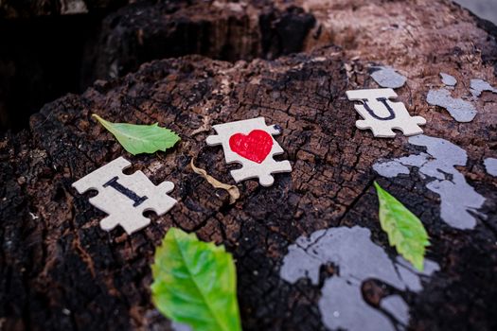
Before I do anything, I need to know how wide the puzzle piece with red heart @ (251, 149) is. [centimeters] 4.3 centimeters
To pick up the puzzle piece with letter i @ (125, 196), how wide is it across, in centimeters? 3.2 centimeters
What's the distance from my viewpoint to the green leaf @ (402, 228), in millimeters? 284 millimeters
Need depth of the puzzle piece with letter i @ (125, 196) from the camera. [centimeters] 30.8 centimeters
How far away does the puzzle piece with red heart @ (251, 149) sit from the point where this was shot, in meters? 0.329 meters
